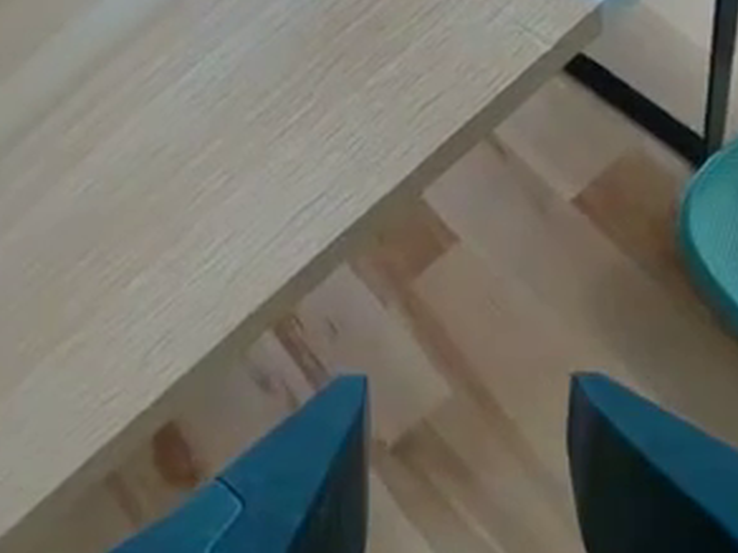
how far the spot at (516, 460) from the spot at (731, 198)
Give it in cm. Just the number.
12.5
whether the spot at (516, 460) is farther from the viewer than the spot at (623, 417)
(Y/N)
Y
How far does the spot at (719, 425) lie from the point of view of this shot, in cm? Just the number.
29.0
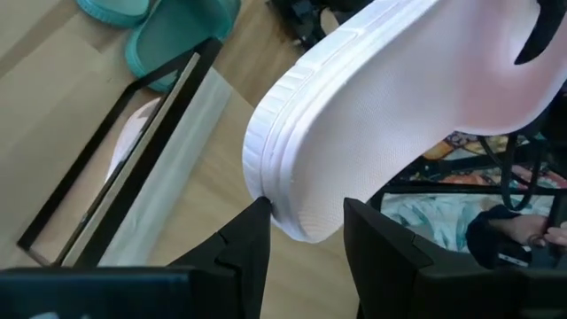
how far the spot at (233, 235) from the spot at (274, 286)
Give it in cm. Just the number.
27.0
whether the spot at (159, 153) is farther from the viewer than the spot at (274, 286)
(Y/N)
N
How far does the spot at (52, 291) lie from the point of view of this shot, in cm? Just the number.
3.5
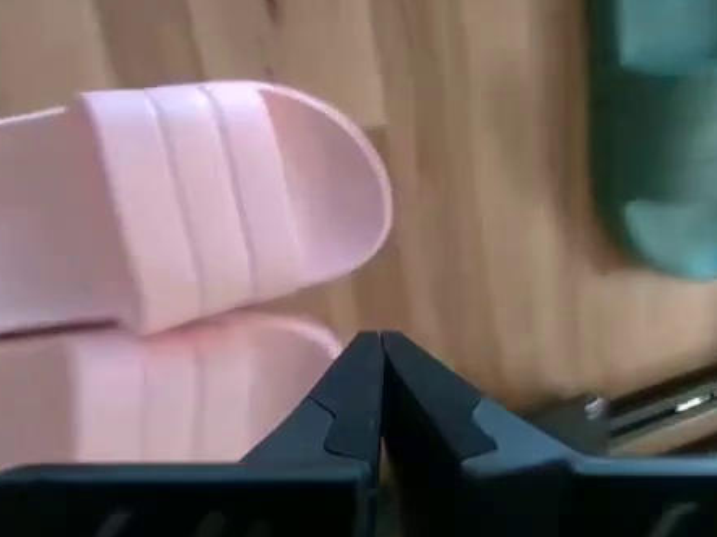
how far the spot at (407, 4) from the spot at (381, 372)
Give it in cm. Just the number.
24.5
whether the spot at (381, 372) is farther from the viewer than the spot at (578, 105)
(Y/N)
N
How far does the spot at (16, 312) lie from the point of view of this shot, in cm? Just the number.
22.0
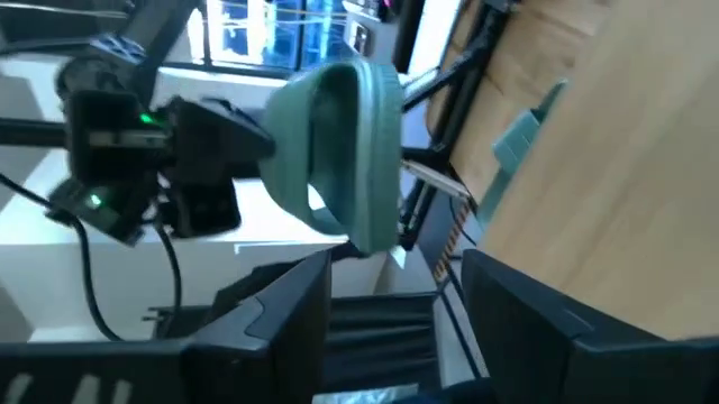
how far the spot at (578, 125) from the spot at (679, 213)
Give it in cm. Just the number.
9.9
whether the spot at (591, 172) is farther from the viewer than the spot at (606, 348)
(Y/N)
Y
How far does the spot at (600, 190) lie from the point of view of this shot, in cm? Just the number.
26.4
